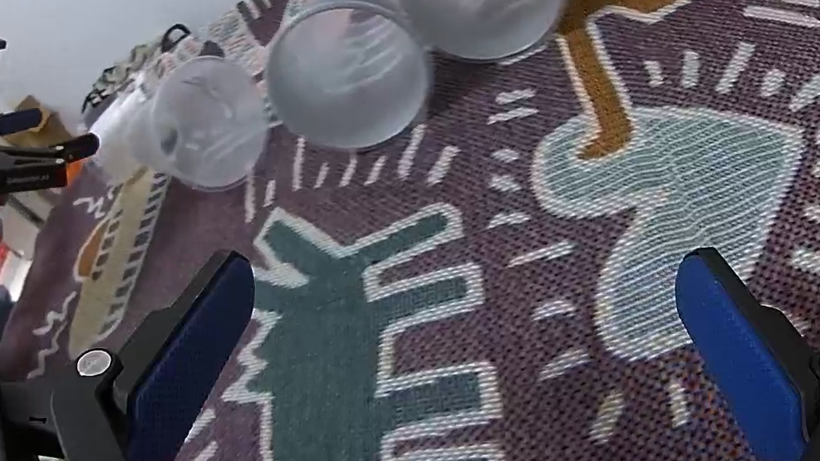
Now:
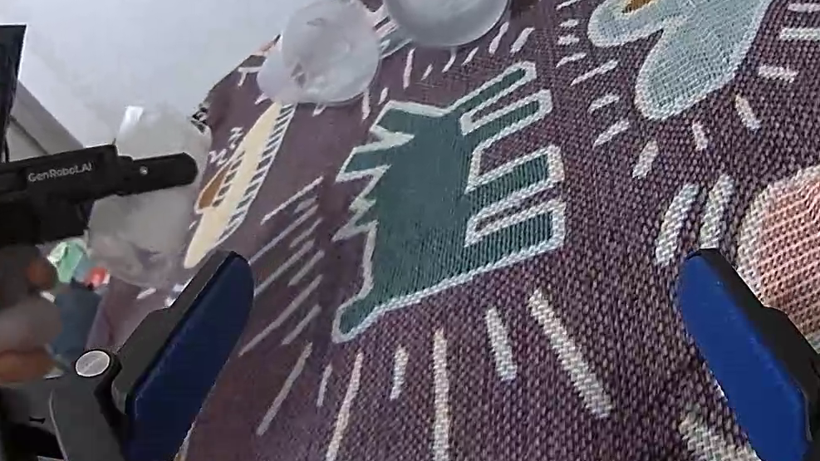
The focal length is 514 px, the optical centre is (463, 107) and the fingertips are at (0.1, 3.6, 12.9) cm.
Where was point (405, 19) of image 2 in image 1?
[295, 113]
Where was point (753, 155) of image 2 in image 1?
[740, 446]
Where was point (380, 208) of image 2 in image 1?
[273, 375]
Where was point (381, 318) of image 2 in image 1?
out of view
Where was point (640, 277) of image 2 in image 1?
out of view
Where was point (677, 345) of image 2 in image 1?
out of view
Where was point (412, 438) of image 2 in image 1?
out of view
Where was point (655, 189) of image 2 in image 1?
out of view
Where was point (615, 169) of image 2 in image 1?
[567, 420]
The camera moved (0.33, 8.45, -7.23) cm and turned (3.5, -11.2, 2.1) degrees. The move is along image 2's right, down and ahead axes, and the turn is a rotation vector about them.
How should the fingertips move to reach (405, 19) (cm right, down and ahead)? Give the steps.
Same point in image 1: (295, 113)
Lens distortion: small
Corrected for the turn = (295, 113) rotated by (-3.5, 11.2, -2.1) degrees = (401, 148)
Parallax in y = 148 - 19 = 129 px
Pixels from centre = 148 - 107 = 41 px
Depth = (focal length · move down - pixels from centre · move ahead) / parallax = (514 · 8.45 - 41 · (-7.23)) / 129 = (4343.3 - (-296.43)) / 129 = 4639.73 / 129 = 36.0 cm
Right of the camera = (x - centre x) · depth / focal length = (405 - 463) · 36.0 / 514 = -4.1 cm
Down from the camera = (y - centre y) · depth / focal length = (19 - 107) · 36.0 / 514 = -6.2 cm
From the fingertips = (right, down, depth) - fingertips = (-4.1, -6.2, 36.0) - (0.1, 3.6, 12.9) = (-4.2, -9.8, 23.1) cm
Between the fingers? no
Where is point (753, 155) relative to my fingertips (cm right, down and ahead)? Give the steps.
Same point in image 1: (740, 446)
Lens distortion: too large to triangulate
Depth by eye ≈ 15.8 cm
Right of the camera ≈ 10.1 cm
Down from the camera ≈ 1.7 cm
From the fingertips = (right, down, depth) - fingertips = (10.1, 1.7, 15.8) - (0.1, 3.6, 12.9) = (10.0, -1.9, 2.9) cm
Between the fingers? no
